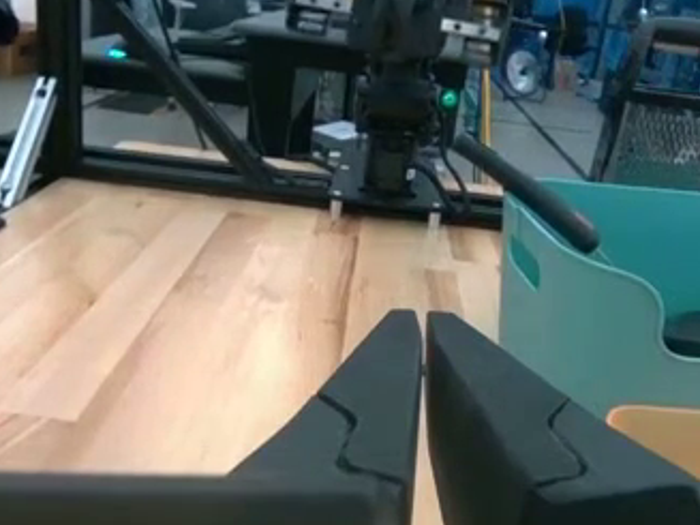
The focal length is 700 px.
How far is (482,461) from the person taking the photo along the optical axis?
7.2 centimetres

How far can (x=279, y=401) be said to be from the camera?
16.82 inches

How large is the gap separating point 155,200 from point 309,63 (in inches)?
21.63

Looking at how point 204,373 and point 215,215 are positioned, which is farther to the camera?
point 215,215

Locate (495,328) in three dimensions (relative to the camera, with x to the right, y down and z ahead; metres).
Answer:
(0.114, 0.051, 0.543)

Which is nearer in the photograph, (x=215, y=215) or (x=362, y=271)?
(x=362, y=271)

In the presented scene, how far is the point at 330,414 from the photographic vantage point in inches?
2.79

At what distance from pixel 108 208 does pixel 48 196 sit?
0.070 metres

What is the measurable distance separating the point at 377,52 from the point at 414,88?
151 millimetres

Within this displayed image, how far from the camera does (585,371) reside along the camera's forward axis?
384 mm

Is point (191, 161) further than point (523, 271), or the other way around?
point (191, 161)

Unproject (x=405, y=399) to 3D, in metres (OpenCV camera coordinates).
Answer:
(0.006, 0.014, 0.075)

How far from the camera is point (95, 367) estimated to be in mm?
439

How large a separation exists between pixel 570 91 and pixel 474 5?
560.1cm

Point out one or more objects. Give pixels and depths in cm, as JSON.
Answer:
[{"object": "table", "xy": [114, 324], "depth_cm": 49.1}]

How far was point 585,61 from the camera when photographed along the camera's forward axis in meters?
5.660

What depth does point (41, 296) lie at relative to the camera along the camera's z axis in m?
0.516

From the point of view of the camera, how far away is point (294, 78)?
1.220m
